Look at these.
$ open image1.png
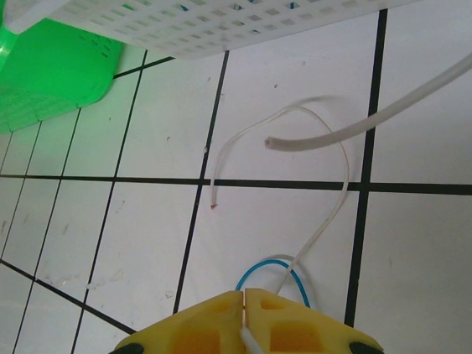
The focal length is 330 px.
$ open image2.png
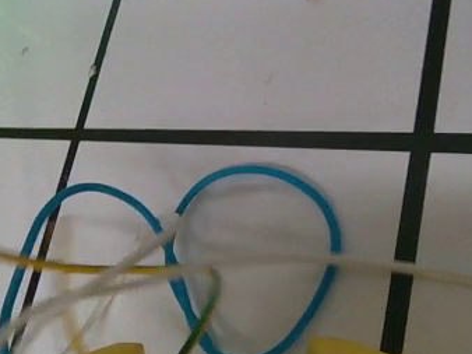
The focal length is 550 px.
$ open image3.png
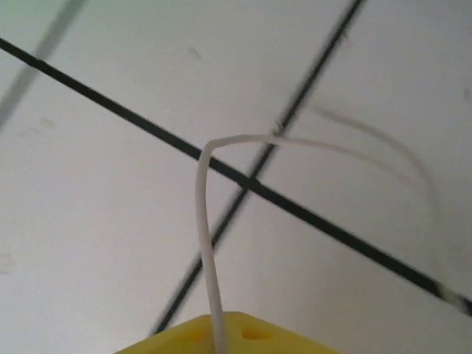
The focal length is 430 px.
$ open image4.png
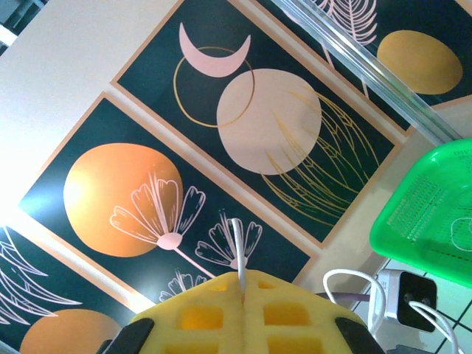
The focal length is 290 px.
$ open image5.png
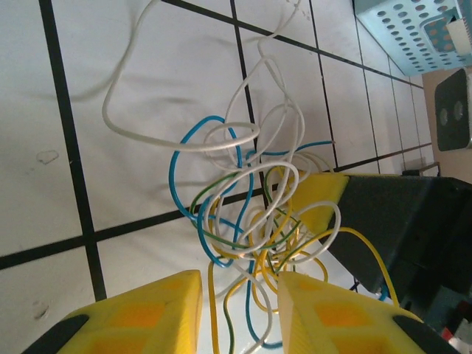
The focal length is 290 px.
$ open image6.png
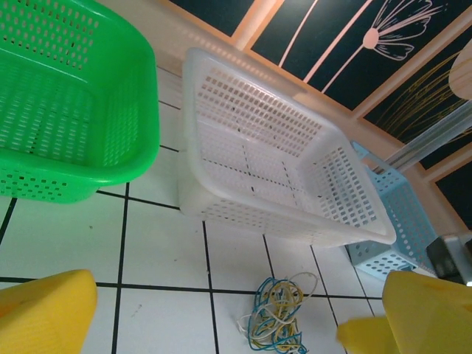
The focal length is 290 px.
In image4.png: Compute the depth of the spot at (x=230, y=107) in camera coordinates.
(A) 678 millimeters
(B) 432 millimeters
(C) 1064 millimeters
A
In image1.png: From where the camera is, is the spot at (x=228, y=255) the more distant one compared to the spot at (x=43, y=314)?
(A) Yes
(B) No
B
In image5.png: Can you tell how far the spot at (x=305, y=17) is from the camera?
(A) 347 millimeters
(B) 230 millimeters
B
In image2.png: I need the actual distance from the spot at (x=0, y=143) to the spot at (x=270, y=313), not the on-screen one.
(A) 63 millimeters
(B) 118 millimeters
B
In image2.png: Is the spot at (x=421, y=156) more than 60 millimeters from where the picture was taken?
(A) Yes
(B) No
A
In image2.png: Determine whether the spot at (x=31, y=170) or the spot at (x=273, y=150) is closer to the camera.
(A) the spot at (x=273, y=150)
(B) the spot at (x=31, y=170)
A
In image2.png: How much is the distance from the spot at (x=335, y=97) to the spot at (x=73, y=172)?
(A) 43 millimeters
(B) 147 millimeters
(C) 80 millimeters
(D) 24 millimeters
C
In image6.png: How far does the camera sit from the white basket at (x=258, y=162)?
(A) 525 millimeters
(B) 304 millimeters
A
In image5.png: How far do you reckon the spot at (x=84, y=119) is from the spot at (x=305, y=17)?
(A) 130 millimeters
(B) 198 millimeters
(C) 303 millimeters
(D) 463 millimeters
B
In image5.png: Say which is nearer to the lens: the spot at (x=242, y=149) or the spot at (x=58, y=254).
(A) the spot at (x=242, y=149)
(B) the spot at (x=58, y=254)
B
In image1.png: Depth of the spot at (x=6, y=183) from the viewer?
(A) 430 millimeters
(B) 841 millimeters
A
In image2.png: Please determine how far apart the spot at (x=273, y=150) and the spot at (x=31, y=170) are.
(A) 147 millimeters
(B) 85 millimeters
B
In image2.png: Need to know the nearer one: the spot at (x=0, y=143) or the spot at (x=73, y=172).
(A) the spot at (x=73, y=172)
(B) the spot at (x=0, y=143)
A
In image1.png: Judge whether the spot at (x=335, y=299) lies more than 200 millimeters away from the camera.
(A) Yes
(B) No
B
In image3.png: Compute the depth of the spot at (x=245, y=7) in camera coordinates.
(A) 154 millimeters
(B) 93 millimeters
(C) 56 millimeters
A
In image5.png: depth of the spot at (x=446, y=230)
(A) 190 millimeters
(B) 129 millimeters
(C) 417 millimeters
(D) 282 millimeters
B
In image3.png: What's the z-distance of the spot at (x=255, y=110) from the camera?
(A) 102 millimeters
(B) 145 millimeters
B
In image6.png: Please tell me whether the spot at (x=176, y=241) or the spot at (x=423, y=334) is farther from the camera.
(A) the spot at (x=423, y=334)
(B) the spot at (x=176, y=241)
B
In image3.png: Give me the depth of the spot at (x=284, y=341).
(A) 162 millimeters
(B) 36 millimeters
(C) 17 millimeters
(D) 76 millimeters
D
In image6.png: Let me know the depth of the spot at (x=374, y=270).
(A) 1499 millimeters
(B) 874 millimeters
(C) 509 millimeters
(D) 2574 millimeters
C
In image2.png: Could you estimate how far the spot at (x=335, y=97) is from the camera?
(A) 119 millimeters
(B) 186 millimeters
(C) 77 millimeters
A
